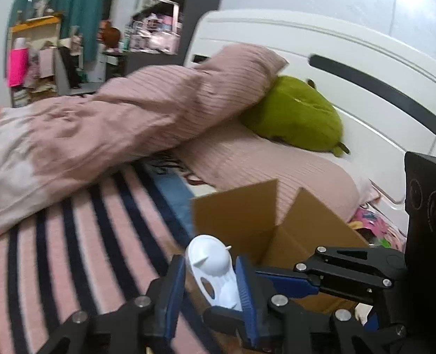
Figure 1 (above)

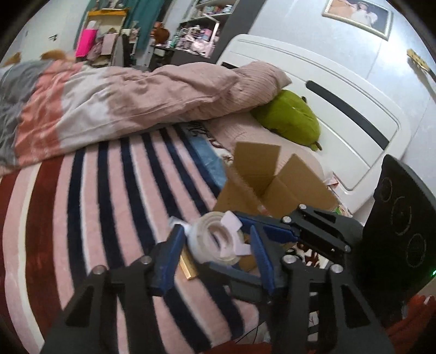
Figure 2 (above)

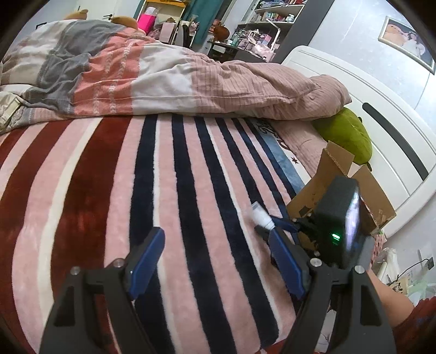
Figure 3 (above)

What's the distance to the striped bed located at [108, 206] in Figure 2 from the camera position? Around 10.9 inches.
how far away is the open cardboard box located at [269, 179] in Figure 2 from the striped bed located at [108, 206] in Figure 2 13.9 inches or so.
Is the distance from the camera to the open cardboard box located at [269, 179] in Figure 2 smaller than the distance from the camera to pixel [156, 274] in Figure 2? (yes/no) no
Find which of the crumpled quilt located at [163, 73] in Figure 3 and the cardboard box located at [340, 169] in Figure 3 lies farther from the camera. The farther one is the crumpled quilt.
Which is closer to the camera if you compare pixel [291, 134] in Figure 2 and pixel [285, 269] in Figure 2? Pixel [285, 269] in Figure 2, by the look of it.
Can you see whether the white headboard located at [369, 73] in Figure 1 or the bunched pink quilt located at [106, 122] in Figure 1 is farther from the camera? The white headboard.
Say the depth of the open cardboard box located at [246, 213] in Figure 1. Around 10.4 inches.
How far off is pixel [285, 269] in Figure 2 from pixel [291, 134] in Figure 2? About 27.5 inches, straight-line.
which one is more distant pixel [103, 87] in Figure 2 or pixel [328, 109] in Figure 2 Pixel [328, 109] in Figure 2 sits farther back.
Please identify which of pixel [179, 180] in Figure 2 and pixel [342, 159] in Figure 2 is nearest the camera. That would be pixel [179, 180] in Figure 2.
